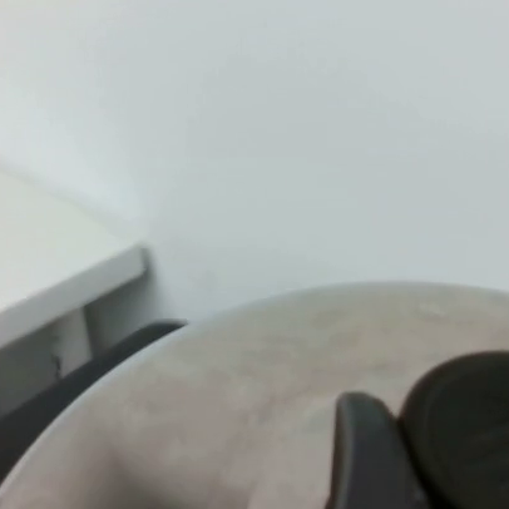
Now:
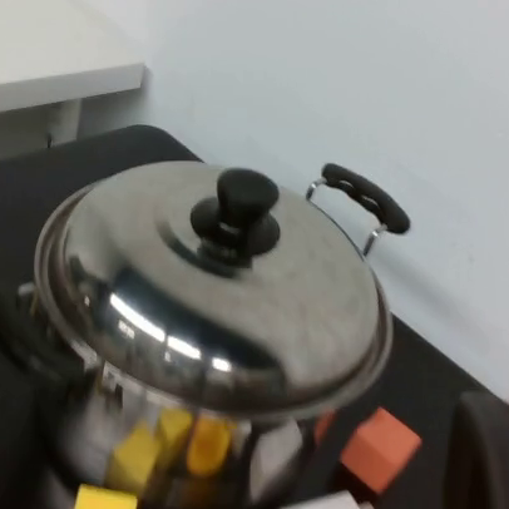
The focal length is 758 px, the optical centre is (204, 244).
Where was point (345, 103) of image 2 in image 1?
[400, 241]
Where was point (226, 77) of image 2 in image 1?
[236, 238]
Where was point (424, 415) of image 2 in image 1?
out of view
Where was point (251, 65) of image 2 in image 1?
[262, 218]
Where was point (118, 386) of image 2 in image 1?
out of view
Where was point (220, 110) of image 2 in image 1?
[243, 281]
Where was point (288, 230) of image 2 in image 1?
out of view
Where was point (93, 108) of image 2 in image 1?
[105, 304]
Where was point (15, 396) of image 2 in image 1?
out of view
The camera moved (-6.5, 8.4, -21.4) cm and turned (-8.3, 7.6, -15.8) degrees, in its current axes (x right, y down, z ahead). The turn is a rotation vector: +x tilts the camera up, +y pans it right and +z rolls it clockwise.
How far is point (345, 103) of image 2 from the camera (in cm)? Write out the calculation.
Same point in image 1: (400, 241)
Lens distortion: small
Without the rotation = (400, 241) rotated by (8.3, -7.6, 15.8) degrees = (306, 172)
Shift in y = 172 − 103 = 69 px
Pixels from centre = 172 − 244 = -72 px
Depth = (focal length × move down − pixels from centre × move ahead) / shift = (758 × 8.4 − (-72) × (-21.4)) / 69 = (6367.2 − 1540.8) / 69 = 4826.4 / 69 = 69.9 cm
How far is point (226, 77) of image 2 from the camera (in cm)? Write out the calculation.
Same point in image 1: (236, 238)
Lens distortion: small
Without the rotation = (236, 238) rotated by (8.3, -7.6, 15.8) degrees = (152, 124)
Shift in x = 152 − 226 = -74 px
Pixels from centre = 152 − 204 = -52 px
Depth = (focal length × move right − pixels from centre × move ahead) / shift = (758 × (-6.5) − (-52) × (-21.4)) / (-74) = (-4927 − 1112.8) / (-74) = -6039.8 / (-74) = 81.6 cm
